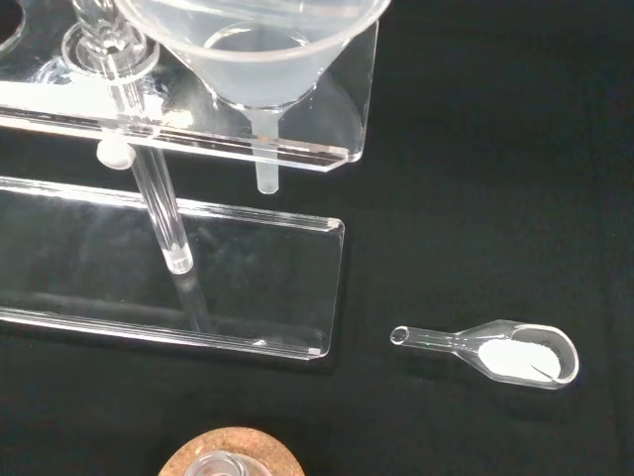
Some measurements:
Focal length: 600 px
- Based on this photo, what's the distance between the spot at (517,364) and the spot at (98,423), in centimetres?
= 23.6
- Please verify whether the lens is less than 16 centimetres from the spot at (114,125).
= No
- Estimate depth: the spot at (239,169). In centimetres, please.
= 42.3
